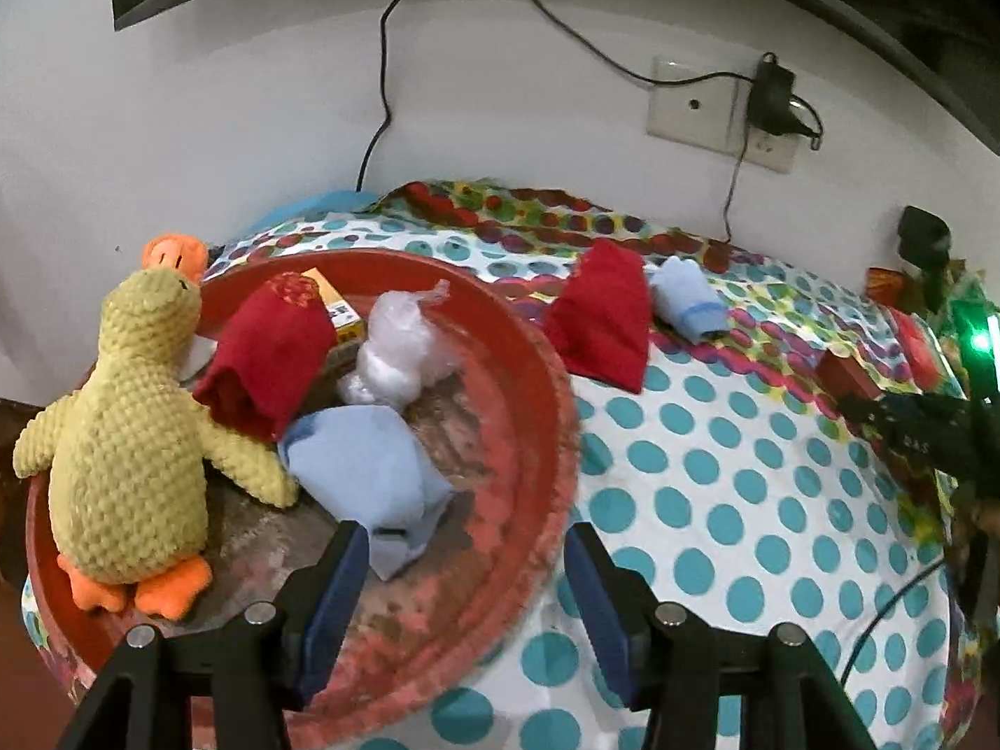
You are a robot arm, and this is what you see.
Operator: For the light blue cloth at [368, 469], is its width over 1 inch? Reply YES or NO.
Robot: YES
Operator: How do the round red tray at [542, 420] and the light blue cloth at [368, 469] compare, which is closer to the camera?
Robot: light blue cloth
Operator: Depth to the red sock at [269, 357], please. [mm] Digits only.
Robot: 178
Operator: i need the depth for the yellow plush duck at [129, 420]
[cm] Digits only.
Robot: 15.1
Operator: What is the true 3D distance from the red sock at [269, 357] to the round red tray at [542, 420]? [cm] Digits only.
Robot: 13.5
